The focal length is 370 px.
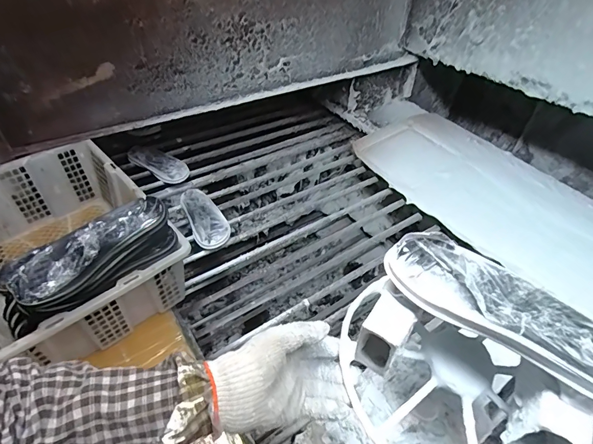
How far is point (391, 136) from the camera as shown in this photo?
1303mm

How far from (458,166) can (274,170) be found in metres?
0.599

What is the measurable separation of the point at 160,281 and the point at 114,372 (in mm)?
327

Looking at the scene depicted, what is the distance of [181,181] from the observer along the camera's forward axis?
113.6 cm

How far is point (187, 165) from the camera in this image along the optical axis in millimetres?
1189

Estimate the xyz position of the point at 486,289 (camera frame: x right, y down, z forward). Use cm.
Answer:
(18.9, 6.7, 37.0)

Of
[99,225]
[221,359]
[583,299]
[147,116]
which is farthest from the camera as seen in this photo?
[147,116]

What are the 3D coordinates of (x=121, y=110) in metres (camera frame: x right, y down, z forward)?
(-0.444, -0.283, 0.943)

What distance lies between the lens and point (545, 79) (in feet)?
3.566

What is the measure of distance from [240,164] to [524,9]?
3.082 ft

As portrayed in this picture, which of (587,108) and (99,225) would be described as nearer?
(99,225)

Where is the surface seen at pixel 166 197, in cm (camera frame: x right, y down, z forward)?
(-39.0, -7.5, 111.9)

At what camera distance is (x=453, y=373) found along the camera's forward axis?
42.9 centimetres

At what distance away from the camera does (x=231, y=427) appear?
1.166 feet

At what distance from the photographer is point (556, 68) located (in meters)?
1.049

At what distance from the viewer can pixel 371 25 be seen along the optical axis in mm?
1248

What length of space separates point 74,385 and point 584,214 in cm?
124.1

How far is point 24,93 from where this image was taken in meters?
0.830

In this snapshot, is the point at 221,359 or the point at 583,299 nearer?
the point at 221,359

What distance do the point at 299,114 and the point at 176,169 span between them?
1.932 feet

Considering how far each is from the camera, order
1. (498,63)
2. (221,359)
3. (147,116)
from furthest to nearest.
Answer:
(498,63) > (147,116) > (221,359)

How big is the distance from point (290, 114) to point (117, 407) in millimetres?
1300
